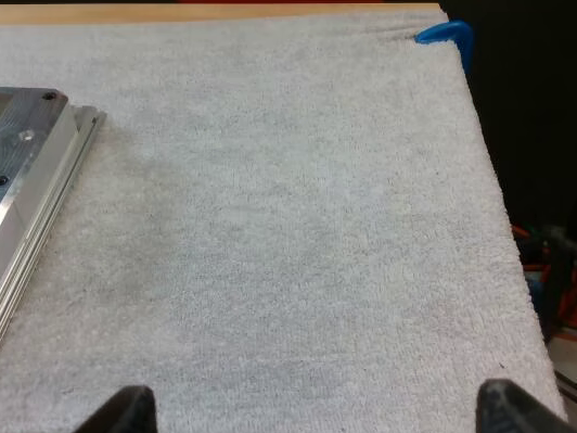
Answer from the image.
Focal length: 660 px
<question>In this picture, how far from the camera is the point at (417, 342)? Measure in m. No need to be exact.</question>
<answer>Roughly 0.39 metres</answer>
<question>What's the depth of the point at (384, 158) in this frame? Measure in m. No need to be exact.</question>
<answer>Roughly 0.51 metres</answer>
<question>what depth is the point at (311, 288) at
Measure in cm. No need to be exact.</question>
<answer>Roughly 42 centimetres</answer>
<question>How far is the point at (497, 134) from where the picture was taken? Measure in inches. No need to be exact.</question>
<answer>Roughly 46 inches</answer>
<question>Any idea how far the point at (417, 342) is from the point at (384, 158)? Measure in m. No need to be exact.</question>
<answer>Roughly 0.17 metres</answer>
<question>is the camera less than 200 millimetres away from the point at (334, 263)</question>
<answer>No</answer>
